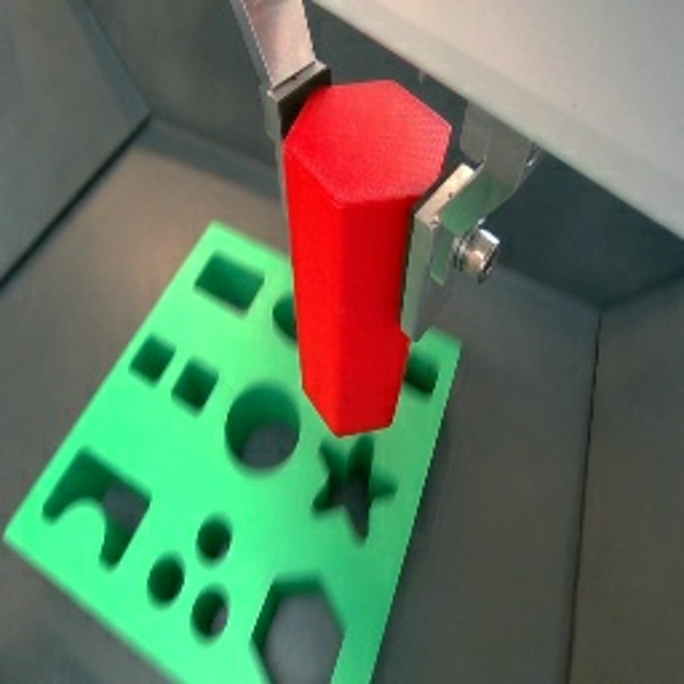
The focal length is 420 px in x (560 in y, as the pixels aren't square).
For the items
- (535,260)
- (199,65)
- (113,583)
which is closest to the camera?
(113,583)

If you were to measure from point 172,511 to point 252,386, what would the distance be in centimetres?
8.2

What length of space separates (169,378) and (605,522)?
1.053 feet

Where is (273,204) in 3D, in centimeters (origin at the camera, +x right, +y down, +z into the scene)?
(-6.6, -11.2, 45.3)

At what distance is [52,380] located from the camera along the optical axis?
0.35 m

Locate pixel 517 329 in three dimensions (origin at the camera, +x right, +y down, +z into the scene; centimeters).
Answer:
(17.0, -0.8, 38.7)

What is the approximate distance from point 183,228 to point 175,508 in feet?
0.81

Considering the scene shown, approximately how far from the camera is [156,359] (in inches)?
12.87

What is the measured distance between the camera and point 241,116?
45.0 centimetres

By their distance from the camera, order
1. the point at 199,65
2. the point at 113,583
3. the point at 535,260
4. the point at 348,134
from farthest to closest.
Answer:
the point at 199,65 → the point at 535,260 → the point at 113,583 → the point at 348,134

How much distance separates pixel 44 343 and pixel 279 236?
228 millimetres

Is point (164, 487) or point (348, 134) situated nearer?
point (348, 134)

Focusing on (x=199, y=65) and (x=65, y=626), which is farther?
(x=199, y=65)

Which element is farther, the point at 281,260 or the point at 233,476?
the point at 281,260

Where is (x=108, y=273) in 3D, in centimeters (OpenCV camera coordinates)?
(-22.1, -5.0, 40.5)

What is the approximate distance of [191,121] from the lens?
490mm

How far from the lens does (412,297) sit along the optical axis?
0.13 m

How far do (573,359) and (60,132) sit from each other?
548 millimetres

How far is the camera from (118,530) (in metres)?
0.28

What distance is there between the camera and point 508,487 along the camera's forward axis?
323 millimetres

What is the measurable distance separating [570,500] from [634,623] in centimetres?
7.9

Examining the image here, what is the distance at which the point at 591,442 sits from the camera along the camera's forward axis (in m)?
0.33

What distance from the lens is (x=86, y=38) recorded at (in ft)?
1.54
